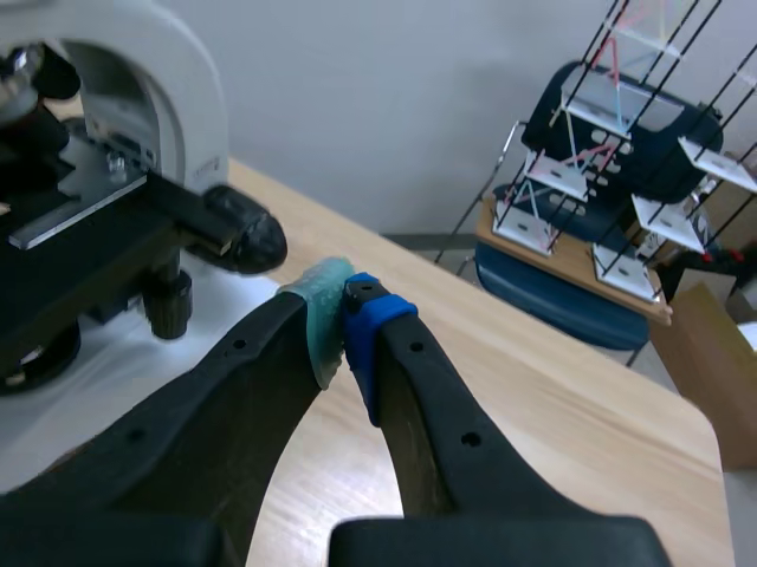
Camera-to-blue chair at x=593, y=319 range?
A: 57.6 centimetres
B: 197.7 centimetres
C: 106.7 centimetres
C
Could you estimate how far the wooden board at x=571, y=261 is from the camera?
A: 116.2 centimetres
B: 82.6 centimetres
A
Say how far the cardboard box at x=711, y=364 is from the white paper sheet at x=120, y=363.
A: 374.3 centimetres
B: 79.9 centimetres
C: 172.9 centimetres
C
